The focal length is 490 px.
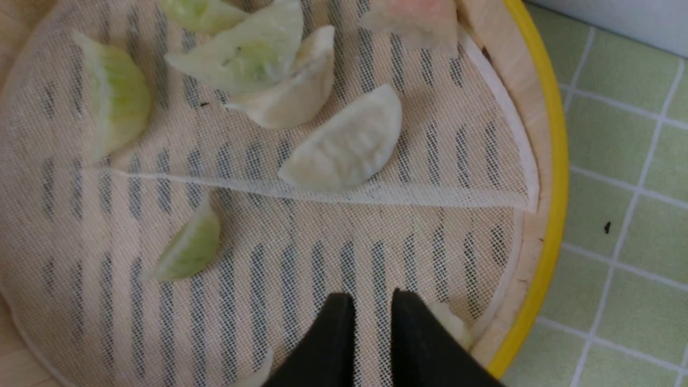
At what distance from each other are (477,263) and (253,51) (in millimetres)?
132

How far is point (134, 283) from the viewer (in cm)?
21.9

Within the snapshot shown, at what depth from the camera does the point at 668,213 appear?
10.02 inches

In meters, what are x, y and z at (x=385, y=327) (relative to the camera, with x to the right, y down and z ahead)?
(0.018, 0.057, 0.215)

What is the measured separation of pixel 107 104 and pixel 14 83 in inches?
2.19

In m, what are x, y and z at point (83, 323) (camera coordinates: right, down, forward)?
(-0.115, 0.055, 0.217)

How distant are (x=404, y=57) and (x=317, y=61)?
0.133 ft

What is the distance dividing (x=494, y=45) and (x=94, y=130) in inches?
7.14

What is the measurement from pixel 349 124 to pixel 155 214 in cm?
9.6

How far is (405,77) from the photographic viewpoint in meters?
0.222

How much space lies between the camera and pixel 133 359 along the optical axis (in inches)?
8.53

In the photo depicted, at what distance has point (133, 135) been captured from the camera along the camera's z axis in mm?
218

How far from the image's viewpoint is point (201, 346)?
218 mm

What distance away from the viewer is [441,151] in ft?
0.710

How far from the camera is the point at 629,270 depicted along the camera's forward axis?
0.827 ft

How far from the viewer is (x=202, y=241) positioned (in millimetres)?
206

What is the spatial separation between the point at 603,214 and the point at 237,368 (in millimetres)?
197

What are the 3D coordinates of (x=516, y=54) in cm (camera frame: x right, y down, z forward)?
(7.0, -5.9, 19.8)
